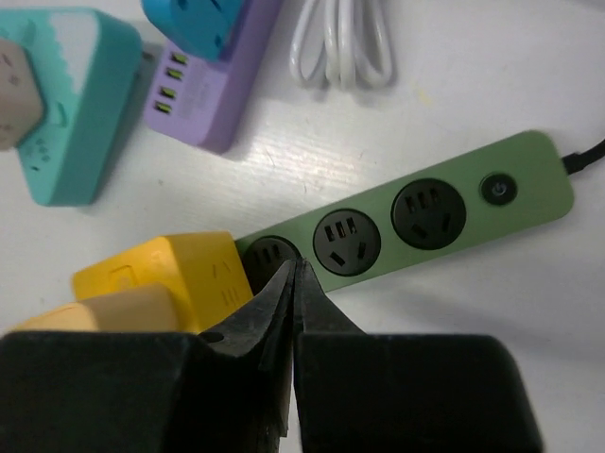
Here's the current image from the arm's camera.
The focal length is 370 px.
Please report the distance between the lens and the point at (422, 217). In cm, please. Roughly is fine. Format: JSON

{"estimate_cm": 19}

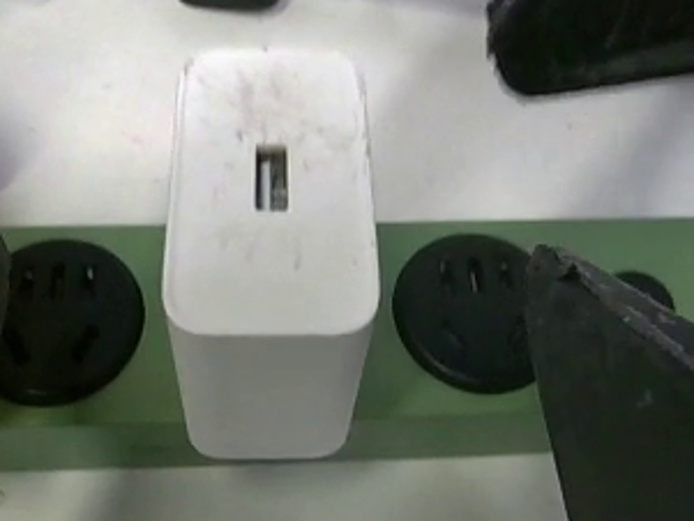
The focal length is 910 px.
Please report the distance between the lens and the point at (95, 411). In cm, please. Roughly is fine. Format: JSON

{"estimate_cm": 18}

